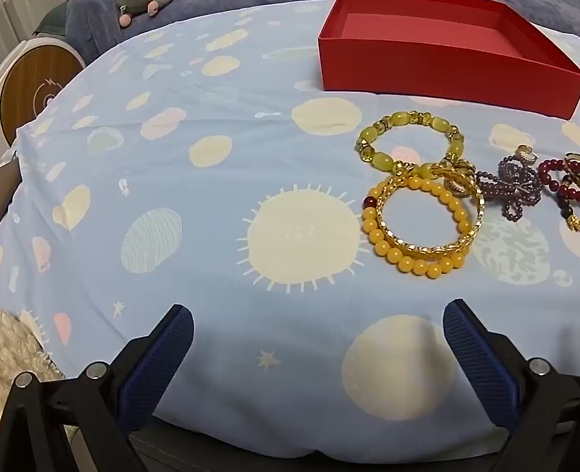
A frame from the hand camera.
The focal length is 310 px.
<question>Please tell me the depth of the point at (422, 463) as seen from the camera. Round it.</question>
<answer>9 centimeters.</answer>
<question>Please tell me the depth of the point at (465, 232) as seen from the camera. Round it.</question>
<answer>14 centimeters.</answer>
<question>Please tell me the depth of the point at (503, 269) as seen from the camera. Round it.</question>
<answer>13 centimeters.</answer>
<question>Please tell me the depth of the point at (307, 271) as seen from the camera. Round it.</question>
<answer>15 centimeters.</answer>
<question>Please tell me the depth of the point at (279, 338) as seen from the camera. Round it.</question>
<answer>13 centimeters.</answer>
